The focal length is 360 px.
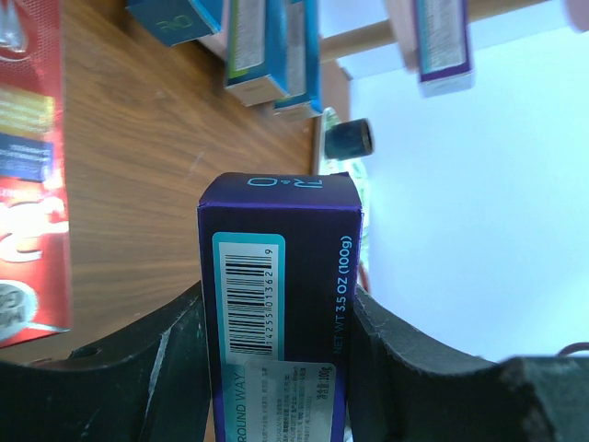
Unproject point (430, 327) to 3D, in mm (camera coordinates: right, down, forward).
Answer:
(277, 220, 760)

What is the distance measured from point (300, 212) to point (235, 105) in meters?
0.341

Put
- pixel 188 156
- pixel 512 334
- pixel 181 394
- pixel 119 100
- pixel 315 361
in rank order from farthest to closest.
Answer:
pixel 512 334 → pixel 188 156 → pixel 119 100 → pixel 315 361 → pixel 181 394

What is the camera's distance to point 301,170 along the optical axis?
1.834 ft

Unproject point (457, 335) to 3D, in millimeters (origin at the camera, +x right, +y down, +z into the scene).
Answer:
(325, 230, 736)

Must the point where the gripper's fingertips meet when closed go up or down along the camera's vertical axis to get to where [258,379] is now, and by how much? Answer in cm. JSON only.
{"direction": "down", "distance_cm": 2.6}

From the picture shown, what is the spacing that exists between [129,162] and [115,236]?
0.057 metres

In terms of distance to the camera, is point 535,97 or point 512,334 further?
point 535,97

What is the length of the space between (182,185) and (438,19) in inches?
11.42

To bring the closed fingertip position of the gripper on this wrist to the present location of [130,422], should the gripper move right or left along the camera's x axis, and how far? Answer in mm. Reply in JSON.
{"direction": "left", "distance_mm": 21}

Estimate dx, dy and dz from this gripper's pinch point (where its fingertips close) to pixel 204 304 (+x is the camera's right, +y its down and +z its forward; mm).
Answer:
(-21, 0, -39)

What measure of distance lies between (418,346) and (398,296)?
0.758 metres

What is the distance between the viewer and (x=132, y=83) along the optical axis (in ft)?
0.901

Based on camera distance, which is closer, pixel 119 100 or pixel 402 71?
pixel 119 100

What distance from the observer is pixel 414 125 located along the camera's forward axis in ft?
2.769

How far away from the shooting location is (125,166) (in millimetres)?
264

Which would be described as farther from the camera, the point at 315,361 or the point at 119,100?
the point at 119,100

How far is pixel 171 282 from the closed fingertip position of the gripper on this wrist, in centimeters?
18.0

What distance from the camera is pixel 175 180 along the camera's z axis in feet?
1.017

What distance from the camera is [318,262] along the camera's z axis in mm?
101

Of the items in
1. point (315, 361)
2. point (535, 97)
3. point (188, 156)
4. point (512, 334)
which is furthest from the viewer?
point (535, 97)

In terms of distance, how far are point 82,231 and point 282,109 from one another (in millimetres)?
263

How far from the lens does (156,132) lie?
0.294m

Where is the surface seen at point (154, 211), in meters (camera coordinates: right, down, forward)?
(-0.117, -0.010, 0.285)

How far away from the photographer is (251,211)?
9.8 cm

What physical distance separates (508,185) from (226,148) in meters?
0.622

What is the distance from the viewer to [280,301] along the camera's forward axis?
0.106 metres
